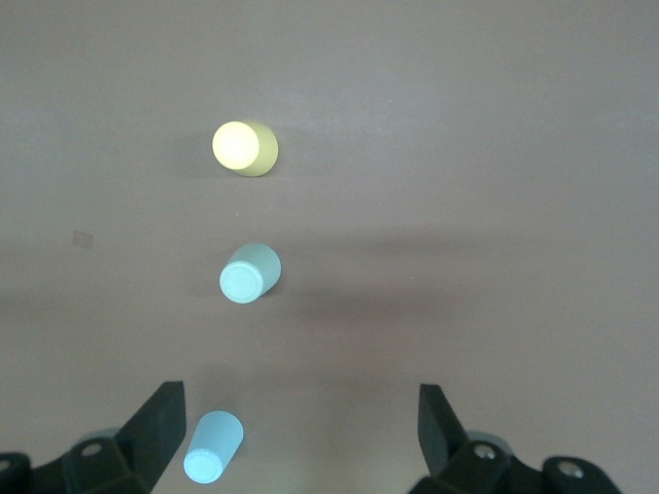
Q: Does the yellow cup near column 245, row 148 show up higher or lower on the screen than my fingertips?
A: higher
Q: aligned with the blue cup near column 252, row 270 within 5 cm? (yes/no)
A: no
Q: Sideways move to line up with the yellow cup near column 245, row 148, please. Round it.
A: left 9 cm
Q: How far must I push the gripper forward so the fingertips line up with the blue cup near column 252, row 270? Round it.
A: 34 cm
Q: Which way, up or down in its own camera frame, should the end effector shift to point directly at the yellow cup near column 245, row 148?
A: up
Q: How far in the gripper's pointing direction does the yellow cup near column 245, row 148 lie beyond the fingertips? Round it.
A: 33 cm
